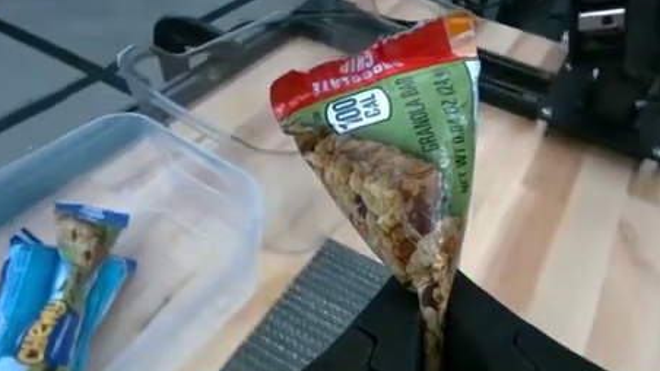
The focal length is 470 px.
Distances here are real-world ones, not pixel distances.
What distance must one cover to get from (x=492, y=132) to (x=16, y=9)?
2.425 meters

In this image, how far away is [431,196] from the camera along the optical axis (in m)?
0.086

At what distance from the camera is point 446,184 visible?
0.285 feet

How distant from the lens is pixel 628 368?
277mm

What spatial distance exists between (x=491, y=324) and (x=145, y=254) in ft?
1.041

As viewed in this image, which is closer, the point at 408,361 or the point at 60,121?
the point at 408,361

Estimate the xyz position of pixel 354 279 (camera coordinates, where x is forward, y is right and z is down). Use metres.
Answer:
(0.330, 0.017, 0.066)

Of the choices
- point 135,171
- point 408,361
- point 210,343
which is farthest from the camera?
point 135,171

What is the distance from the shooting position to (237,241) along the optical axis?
355 mm

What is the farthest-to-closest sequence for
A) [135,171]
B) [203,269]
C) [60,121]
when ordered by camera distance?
[60,121], [135,171], [203,269]

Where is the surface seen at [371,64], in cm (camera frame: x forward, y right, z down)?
(9.7, 0.9, -2.4)

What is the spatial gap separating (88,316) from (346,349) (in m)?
0.267

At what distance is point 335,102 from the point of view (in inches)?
3.81

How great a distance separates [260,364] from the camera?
28.8 centimetres

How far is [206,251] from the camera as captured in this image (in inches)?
13.73

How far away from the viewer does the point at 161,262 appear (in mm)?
343

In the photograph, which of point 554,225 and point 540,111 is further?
point 540,111

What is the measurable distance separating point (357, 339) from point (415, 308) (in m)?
0.016

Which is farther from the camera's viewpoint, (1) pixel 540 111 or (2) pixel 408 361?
(1) pixel 540 111

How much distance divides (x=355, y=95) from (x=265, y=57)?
0.461 metres

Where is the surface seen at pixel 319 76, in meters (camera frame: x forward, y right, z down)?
(0.100, -0.002, -0.022)

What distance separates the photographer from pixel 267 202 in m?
0.381

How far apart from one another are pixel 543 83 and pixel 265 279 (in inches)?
13.71
